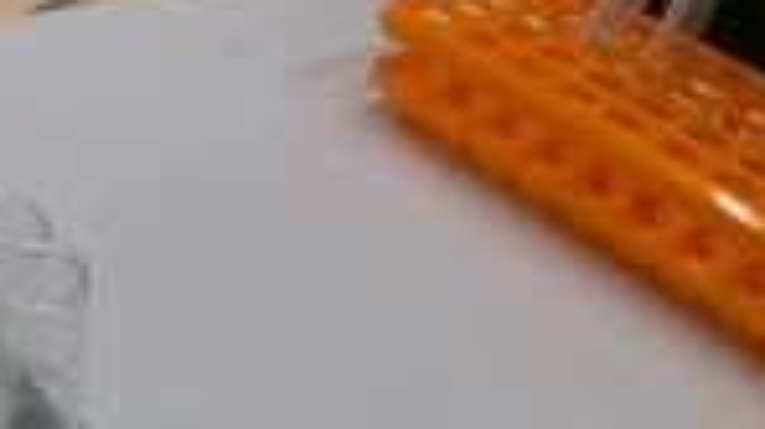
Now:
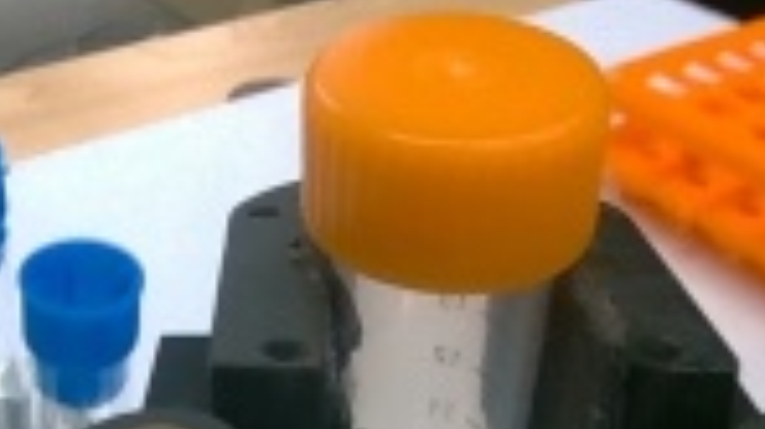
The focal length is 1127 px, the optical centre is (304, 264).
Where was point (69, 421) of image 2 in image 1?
out of view
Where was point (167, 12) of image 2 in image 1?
out of view
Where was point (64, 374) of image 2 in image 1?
out of view
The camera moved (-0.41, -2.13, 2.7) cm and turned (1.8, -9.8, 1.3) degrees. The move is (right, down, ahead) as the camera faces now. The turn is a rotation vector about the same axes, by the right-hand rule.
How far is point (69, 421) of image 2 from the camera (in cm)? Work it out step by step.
Same point in image 1: out of view, so can't triangulate
Depth by eye: about 15.2 cm
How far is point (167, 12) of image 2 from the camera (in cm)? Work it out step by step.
Same point in image 1: out of view, so can't triangulate
Depth by eye: about 213.5 cm
